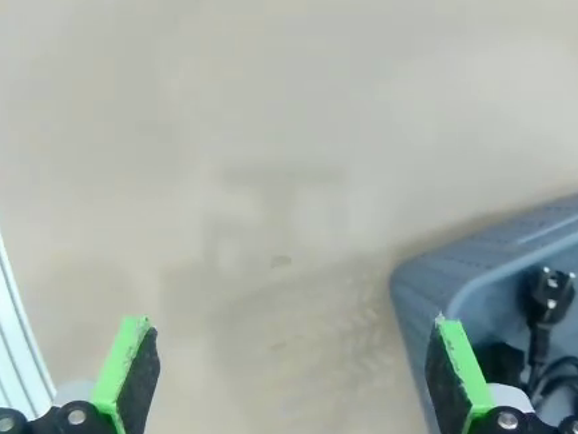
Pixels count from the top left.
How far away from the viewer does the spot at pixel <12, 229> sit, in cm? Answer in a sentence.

From the lens, the spot at pixel <12, 229> is about 31.3 cm away.

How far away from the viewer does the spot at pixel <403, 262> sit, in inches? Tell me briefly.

The depth of the spot at pixel <403, 262> is 13.0 in.

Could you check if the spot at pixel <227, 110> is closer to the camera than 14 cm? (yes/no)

no

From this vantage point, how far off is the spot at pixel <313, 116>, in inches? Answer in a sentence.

From the viewpoint of this photo, the spot at pixel <313, 116> is 12.7 in away.

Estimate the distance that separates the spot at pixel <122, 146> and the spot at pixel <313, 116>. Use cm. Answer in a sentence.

A string stretched from the spot at pixel <122, 146> to the spot at pixel <313, 116> would measure 13.2 cm.

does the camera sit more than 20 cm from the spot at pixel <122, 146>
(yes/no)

yes

